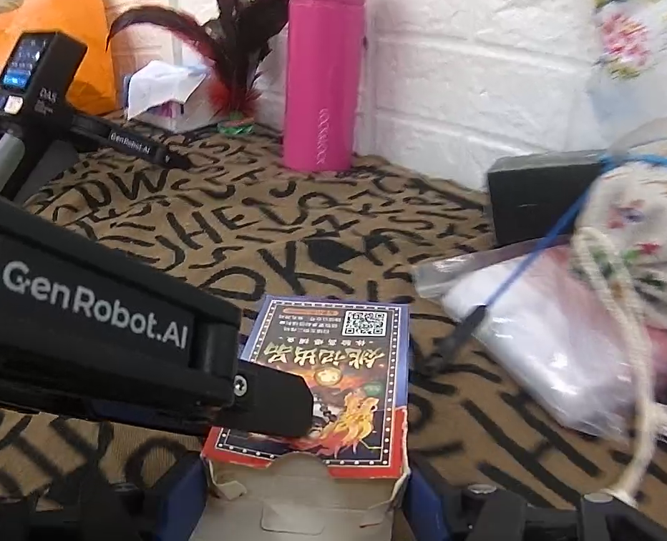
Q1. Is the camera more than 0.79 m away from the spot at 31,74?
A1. nope

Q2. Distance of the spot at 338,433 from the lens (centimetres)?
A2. 12.4

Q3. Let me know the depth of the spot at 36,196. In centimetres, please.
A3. 40.7

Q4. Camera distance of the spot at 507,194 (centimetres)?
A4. 29.1

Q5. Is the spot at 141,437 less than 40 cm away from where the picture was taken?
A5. yep

